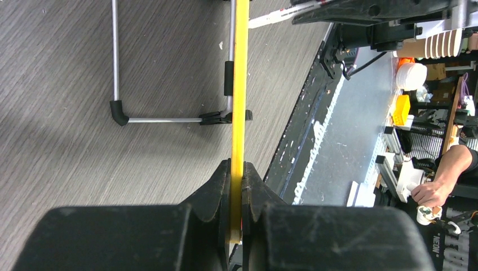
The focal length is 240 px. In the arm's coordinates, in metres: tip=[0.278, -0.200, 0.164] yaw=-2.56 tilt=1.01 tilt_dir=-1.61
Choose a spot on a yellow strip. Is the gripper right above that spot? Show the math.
Yellow strip: at (236, 170)
Where the gripper would land: (140, 141)
Gap right in the picture ≈ -0.022 m (as if seen from straight overhead; perspective puts the point's pixel right of the landing spot)
Gap up in the picture ≈ 0.006 m (as if seen from straight overhead; perspective puts the point's pixel below the landing spot)
Picture right, in the arm's axes = (cos(yaw), sin(yaw)) = (cos(-2.56), sin(-2.56)) = (-0.836, -0.549)
Picture up, in the arm's axes = (-sin(yaw), cos(yaw)) = (0.549, -0.836)
Move = gap right × picture right + gap up × picture up = -0.022 × (-0.836, -0.549) + 0.006 × (0.549, -0.836) = (0.022, 0.007) m
New position = tip + move = (0.278, -0.200) + (0.022, 0.007) = (0.300, -0.193) m
Length of the move = √(0.022² + 0.007²) = 0.023 m
Lined up (within 0.02 m)? 0.023 ≥ 0.02, so no
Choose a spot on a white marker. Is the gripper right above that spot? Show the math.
White marker: at (286, 13)
Where the gripper would land: (140, 141)
Gap right in the picture ≈ 0.094 m
Gap up in the picture ≈ 0.123 m
Picture right, in the arm's axes = (cos(yaw), sin(yaw)) = (cos(-2.56), sin(-2.56)) = (-0.836, -0.549)
Picture up, in the arm's axes = (-sin(yaw), cos(yaw)) = (0.549, -0.836)
Move = gap right × picture right + gap up × picture up = 0.094 × (-0.836, -0.549) + 0.123 × (0.549, -0.836) = (-0.011, -0.154) m
New position = tip + move = (0.278, -0.200) + (-0.011, -0.154) = (0.267, -0.354) m
Length of the move = √((-0.011)² + (-0.154)²) = 0.154 m
Lined up (within 0.02 m)? 0.154 ≥ 0.02, so no
